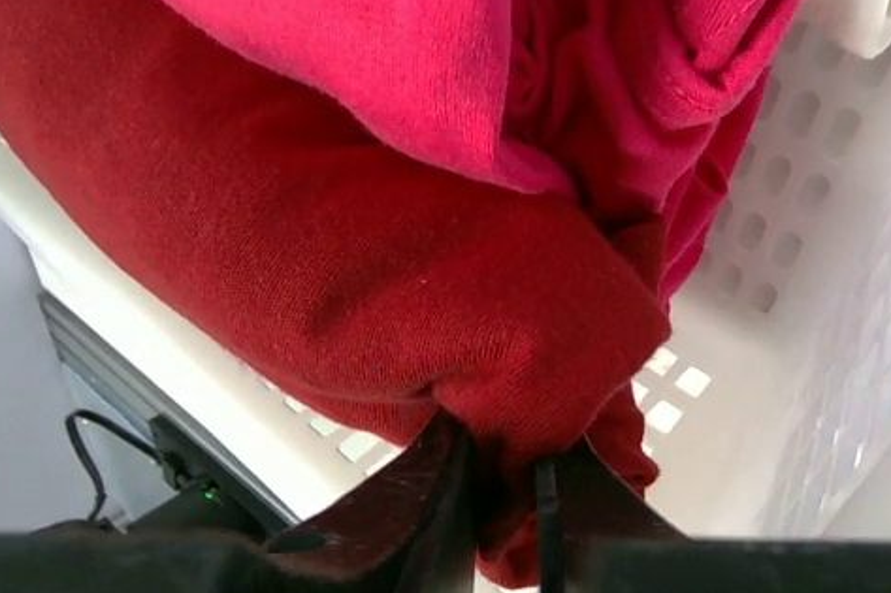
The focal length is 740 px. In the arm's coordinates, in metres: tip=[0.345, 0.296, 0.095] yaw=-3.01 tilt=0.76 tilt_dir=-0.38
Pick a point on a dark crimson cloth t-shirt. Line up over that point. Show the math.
Dark crimson cloth t-shirt: at (259, 238)
Going straight down, the gripper lands at: (709, 261)
Error right in the picture ≈ -0.028 m
Error up in the picture ≈ 0.039 m
Picture right, in the arm's axes = (cos(yaw), sin(yaw)) = (cos(-3.01), sin(-3.01)) = (-0.991, -0.131)
Picture up, in the arm's axes = (-sin(yaw), cos(yaw)) = (0.131, -0.991)
Move = error right × picture right + error up × picture up = -0.028 × (-0.991, -0.131) + 0.039 × (0.131, -0.991) = (0.033, -0.035) m
Target = tip + move = (0.345, 0.296) + (0.033, -0.035) = (0.378, 0.261) m
Length of the move = √(0.033² + (-0.035)²) = 0.048 m
Lined up already (within 0.02 m)? 0.048 ≥ 0.02, so no
